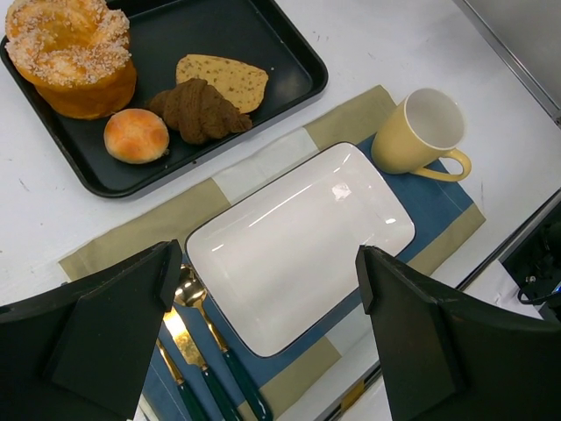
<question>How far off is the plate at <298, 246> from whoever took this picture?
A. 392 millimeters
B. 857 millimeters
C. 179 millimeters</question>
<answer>A.</answer>
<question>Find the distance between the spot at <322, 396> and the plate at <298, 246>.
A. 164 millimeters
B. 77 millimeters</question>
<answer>A.</answer>
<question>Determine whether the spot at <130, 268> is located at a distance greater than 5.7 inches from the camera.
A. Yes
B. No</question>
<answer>B.</answer>
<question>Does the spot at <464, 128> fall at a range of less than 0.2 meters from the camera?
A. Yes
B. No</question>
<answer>B.</answer>
